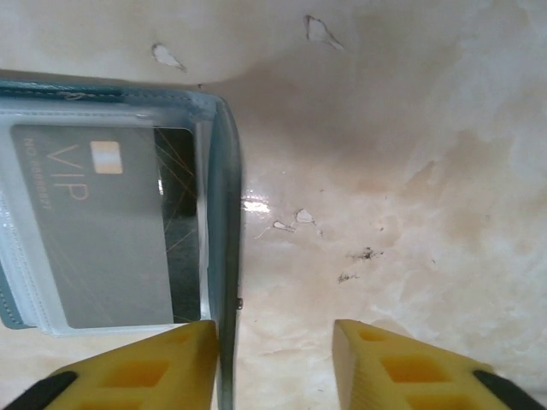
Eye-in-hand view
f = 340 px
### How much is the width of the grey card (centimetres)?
Around 4.3 cm, I'd say.

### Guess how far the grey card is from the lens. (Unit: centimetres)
About 11.0 cm from the camera.

